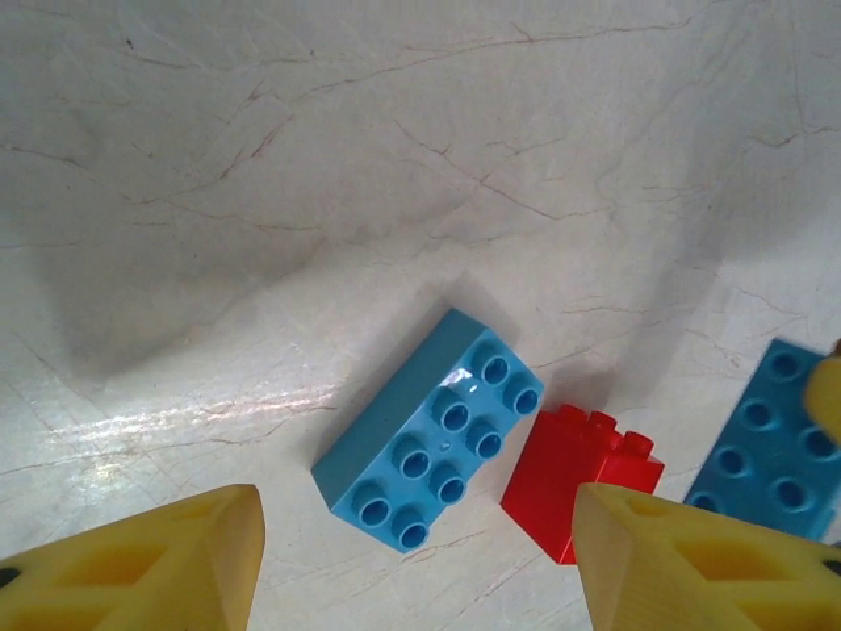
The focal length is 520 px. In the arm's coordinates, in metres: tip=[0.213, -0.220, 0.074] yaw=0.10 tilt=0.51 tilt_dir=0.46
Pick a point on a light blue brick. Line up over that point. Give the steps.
Light blue brick: at (427, 434)
Where the gripper would land: (319, 394)
Error right in the image: about 0.023 m
Error up in the image: about -0.008 m
Image right, in the arm's axes = (cos(yaw), sin(yaw)) = (cos(0.10), sin(0.10)) = (0.995, 0.100)
Image up, in the arm's axes = (-sin(yaw), cos(yaw)) = (-0.100, 0.995)
Move = error right * image right + error up * image up = 0.023 * (0.995, 0.100) + (-0.008) * (-0.100, 0.995) = (0.024, -0.006) m
New position = tip + move = (0.213, -0.220) + (0.024, -0.006) = (0.237, -0.226) m
Distance to move = sqrt(0.024^2 + (-0.006)^2) = 0.025 m
Lined up before moving (within 0.02 m)? 0.025 >= 0.02, so no
